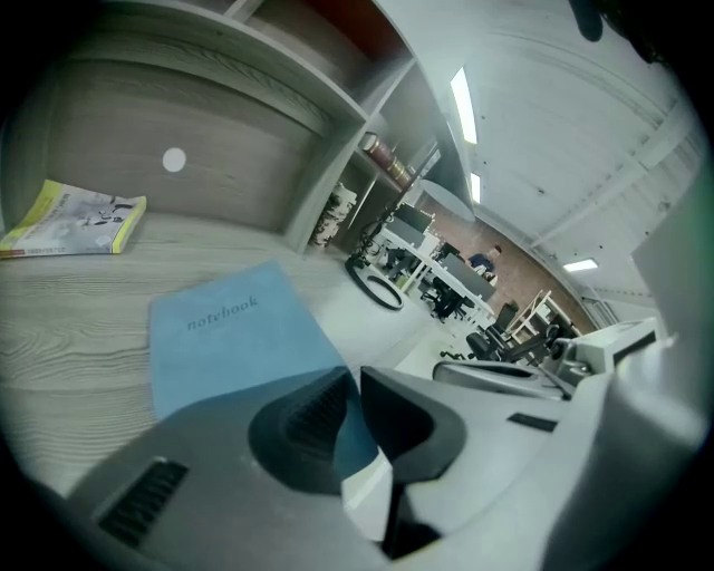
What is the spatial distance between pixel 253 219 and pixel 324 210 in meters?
0.19

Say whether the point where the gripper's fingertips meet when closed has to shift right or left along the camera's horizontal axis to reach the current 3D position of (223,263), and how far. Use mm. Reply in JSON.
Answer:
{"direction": "left", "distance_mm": 216}

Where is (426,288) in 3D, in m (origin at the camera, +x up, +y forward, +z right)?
(-0.061, 3.478, 1.538)

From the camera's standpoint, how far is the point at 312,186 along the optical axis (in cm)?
35.6

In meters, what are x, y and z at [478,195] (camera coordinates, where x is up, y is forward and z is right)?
(2.150, 3.217, 2.921)

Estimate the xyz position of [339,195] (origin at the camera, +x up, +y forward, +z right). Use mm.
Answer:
(234, 407, -41)

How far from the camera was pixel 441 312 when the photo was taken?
298.6 cm

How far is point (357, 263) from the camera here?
0.48 metres

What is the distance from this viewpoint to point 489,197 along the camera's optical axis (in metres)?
3.35

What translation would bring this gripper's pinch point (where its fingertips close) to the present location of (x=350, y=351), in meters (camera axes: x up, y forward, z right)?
(-0.040, 0.117, -0.015)

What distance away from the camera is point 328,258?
0.47 metres

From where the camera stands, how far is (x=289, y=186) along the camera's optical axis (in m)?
0.39

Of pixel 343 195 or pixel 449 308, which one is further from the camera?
pixel 449 308

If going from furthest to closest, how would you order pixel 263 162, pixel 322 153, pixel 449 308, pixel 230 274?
pixel 449 308, pixel 322 153, pixel 263 162, pixel 230 274

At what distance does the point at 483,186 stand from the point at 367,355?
15.978 ft

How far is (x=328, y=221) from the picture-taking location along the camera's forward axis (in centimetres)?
44.0

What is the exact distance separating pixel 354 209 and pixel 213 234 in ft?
1.47

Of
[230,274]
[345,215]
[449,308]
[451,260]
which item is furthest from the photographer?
[449,308]

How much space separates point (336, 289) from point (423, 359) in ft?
5.75

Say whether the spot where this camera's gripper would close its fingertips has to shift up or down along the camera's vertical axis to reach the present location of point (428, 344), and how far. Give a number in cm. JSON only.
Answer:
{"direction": "down", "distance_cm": 71.4}

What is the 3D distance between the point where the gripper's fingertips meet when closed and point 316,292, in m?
0.21

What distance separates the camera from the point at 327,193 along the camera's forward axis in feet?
1.09

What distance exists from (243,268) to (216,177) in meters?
0.23

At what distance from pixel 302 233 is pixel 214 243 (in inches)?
7.45

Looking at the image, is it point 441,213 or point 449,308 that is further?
point 441,213

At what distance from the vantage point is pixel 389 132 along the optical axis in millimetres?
430

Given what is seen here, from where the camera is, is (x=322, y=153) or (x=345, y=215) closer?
(x=322, y=153)
